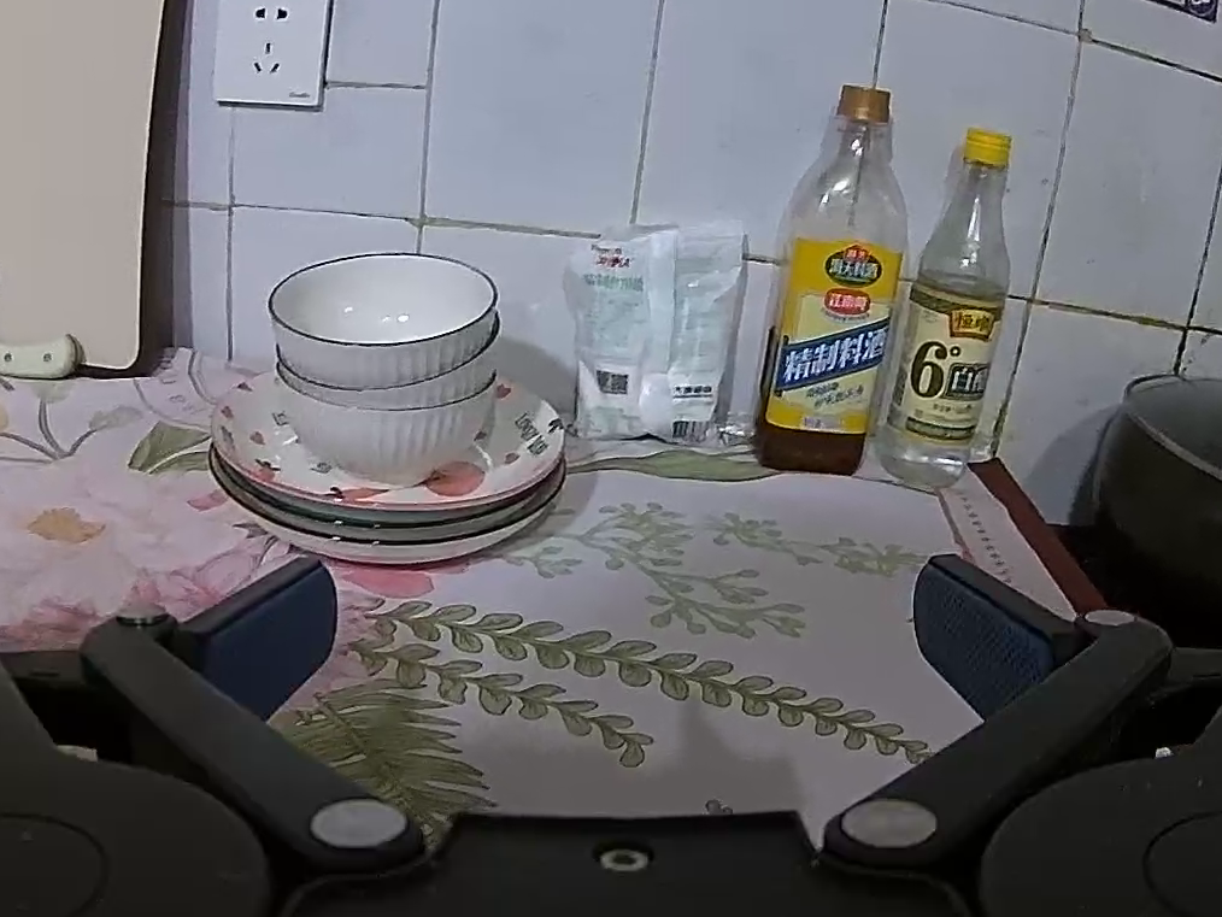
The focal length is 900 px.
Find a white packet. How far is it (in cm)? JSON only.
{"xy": [620, 281], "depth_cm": 60.3}
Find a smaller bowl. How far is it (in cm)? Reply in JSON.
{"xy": [458, 383], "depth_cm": 44.0}
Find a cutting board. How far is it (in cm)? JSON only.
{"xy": [50, 9], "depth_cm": 54.8}
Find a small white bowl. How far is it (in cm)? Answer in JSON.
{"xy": [405, 303], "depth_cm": 49.3}
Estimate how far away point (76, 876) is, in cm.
4.4
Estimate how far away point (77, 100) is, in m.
0.56
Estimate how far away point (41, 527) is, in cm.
41.5
